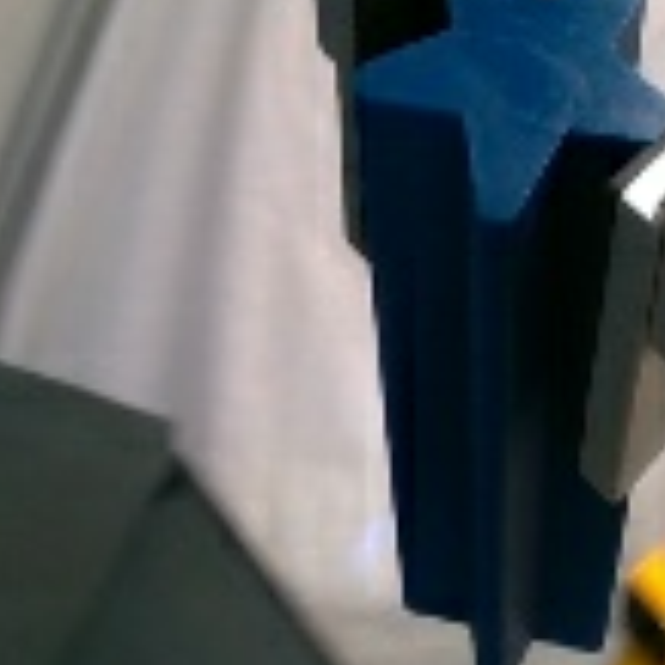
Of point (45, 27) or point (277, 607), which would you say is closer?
point (277, 607)

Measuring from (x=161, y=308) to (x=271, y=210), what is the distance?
0.441 ft

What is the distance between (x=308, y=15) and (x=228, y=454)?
297 millimetres

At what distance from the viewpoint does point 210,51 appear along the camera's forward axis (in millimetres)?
947

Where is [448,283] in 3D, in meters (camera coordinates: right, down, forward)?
(0.016, -0.005, 0.131)

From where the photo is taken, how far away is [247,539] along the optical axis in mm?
776

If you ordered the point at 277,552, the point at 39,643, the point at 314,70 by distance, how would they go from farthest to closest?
1. the point at 314,70
2. the point at 277,552
3. the point at 39,643

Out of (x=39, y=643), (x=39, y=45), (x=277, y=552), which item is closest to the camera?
(x=39, y=643)

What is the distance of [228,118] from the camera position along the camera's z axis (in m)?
0.910

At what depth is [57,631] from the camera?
64.3cm

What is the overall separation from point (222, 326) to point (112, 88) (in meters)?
0.284

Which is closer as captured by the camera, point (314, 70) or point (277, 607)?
point (277, 607)

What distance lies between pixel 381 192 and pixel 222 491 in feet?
2.273

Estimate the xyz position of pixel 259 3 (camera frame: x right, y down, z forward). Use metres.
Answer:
(-0.064, -0.222, 0.918)

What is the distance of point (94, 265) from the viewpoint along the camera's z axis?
986mm

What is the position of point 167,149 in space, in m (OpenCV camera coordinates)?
(-0.153, -0.127, 0.955)

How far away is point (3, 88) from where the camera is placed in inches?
42.20

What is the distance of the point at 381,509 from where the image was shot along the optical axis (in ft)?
2.340

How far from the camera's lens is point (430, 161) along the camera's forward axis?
0.126 metres

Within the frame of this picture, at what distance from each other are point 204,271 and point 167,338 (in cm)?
5.8

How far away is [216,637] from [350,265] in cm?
25.9

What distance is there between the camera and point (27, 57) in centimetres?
107.7

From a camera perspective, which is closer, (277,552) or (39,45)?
(277,552)
